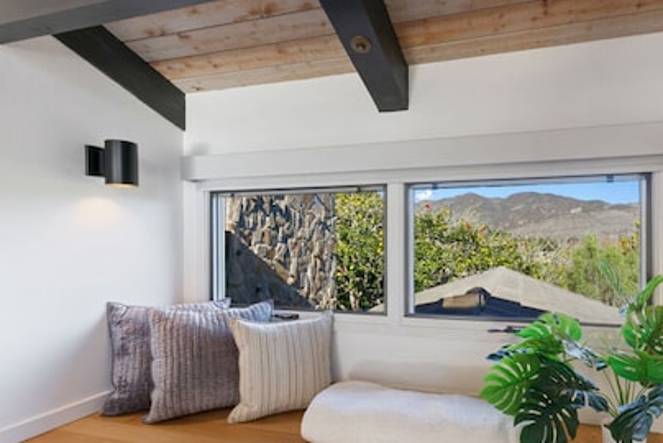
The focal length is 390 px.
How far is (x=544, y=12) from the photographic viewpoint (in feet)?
4.45

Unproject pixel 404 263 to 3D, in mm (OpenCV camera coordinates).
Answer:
(361, 202, 1769)

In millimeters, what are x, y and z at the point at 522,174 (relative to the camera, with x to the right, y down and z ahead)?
(812, -195, 1511)

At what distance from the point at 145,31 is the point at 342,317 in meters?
1.50

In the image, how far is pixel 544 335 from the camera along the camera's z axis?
1.09 m

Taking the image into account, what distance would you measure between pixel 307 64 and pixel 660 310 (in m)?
1.71

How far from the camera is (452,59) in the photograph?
1654 mm

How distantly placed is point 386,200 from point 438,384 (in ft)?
2.88

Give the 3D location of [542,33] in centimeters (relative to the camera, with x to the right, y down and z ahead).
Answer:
(83, -73, 143)

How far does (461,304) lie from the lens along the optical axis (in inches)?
65.2

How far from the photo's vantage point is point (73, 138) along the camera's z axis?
183 cm

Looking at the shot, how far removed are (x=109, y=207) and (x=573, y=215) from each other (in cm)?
201

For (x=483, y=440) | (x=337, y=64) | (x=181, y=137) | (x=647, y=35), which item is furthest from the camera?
(x=181, y=137)

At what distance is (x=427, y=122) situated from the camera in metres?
1.68

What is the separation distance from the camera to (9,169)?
163 cm

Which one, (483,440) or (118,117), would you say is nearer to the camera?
(483,440)

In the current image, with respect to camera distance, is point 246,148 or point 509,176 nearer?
point 509,176

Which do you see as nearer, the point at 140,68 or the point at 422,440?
the point at 422,440

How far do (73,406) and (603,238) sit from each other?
7.47 ft

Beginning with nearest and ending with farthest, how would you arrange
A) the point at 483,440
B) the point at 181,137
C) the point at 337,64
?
the point at 483,440 → the point at 337,64 → the point at 181,137

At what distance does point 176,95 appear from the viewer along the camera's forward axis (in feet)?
7.36

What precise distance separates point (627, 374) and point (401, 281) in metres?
0.98

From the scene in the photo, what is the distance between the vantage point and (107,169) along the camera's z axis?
5.83 ft
